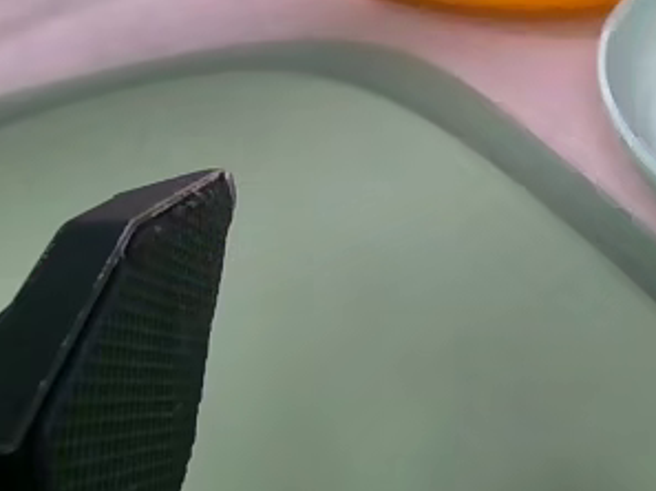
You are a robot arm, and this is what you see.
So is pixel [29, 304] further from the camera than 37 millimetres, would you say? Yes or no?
Yes.

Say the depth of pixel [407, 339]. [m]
0.189

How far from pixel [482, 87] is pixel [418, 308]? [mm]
93

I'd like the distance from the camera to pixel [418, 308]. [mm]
195

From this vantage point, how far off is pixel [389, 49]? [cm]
28.6

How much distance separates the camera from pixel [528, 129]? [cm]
24.1

